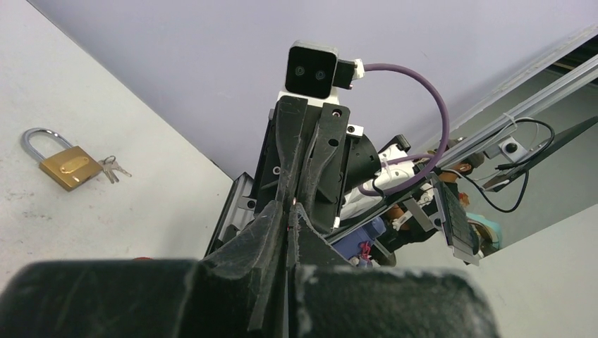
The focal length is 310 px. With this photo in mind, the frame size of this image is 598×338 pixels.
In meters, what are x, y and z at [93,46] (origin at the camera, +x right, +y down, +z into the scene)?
(-0.454, -0.281, 0.671)

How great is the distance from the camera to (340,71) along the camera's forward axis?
26.9 cm

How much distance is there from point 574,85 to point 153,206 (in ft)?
2.906

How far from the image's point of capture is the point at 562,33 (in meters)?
0.706

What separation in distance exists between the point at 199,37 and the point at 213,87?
0.359 feet

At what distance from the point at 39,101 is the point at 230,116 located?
0.367 m

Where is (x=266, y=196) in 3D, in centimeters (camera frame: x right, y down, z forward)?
(-2.2, 1.7, 22.4)

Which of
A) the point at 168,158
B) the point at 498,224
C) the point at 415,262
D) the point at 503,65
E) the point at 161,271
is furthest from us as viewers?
the point at 415,262

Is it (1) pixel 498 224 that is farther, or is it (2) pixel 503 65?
(1) pixel 498 224

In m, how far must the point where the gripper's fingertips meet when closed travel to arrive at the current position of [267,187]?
0.077

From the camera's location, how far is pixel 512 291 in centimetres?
215.1

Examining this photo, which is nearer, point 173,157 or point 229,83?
point 173,157

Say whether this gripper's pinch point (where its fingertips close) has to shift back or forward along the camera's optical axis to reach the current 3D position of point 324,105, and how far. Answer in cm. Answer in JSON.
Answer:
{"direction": "forward", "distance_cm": 9.3}

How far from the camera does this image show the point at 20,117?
0.439 metres

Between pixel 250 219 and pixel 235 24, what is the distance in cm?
43.9

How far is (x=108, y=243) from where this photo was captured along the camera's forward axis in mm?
430

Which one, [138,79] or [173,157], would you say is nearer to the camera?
[173,157]

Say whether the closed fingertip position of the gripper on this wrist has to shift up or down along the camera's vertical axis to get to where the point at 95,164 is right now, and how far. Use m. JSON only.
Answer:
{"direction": "up", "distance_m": 0.030}

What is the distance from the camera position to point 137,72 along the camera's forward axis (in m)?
0.695

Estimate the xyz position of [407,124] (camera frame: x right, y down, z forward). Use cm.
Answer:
(28.9, -12.7, 79.5)

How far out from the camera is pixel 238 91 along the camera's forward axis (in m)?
0.717

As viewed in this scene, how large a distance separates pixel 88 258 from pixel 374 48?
2.228 ft

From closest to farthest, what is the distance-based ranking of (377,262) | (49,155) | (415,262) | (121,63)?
1. (49,155)
2. (121,63)
3. (377,262)
4. (415,262)

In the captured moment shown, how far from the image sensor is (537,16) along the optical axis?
683 mm

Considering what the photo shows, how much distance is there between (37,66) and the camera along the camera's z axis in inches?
20.21

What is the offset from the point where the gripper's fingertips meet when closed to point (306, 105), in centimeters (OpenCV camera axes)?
(1.2, -6.9, 9.0)

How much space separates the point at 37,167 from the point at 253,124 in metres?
0.439
